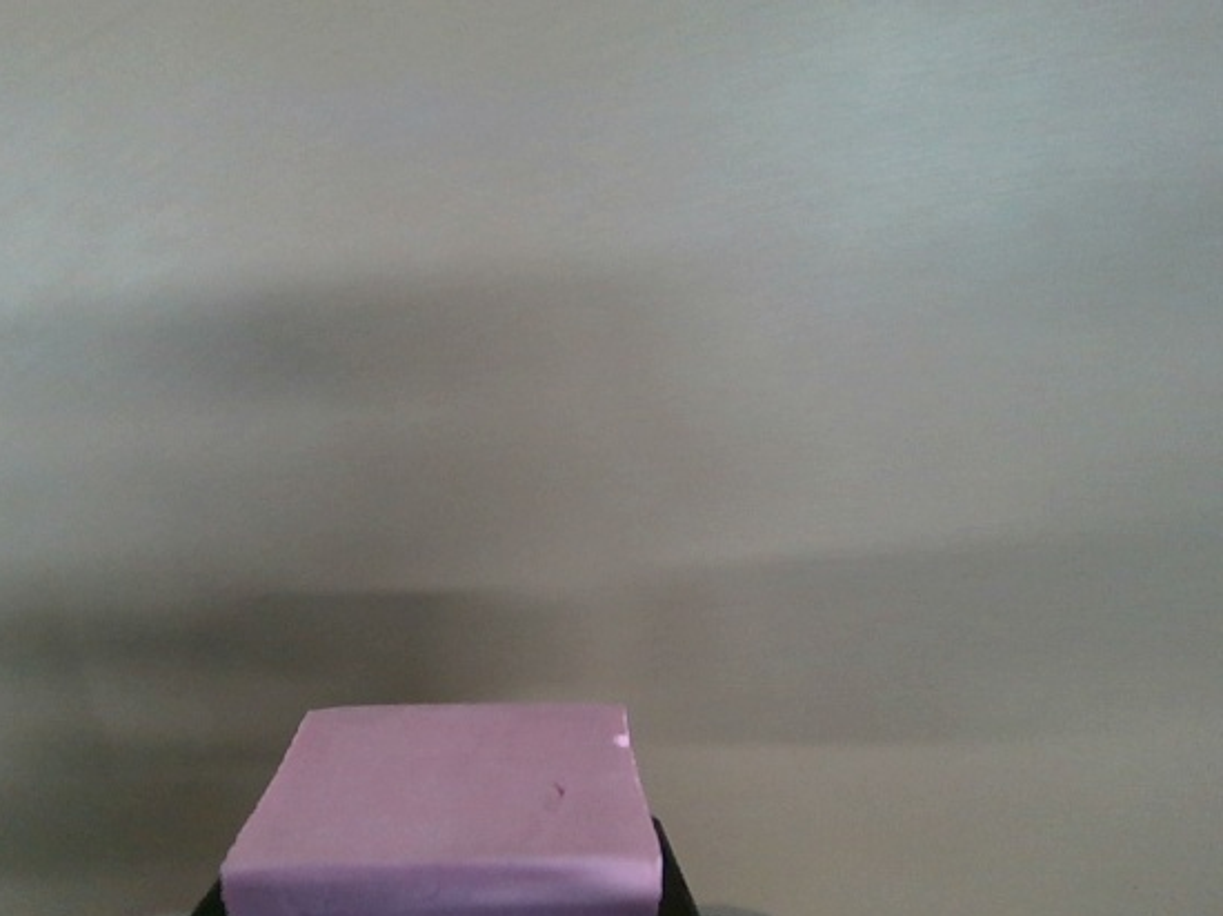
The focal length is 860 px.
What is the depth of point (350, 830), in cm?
13.0
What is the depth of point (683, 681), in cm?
27.6
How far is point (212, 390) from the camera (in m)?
0.258
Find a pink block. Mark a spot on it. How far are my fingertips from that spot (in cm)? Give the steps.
Where the fingertips would meet: pixel (460, 850), depth ≈ 16.4 cm
Pink block: pixel (439, 877), depth ≈ 12.1 cm
Forward = object depth − fingertip depth = 12.1 − 16.4 = -4.3 cm
Right of the fingertips ≈ 0.0 cm
Down from the fingertips ≈ -1.2 cm
Total distance = √(forward² + right² + down²) = √((-4.3)² + 0.0² + (-1.2)²) = 4.5 cm
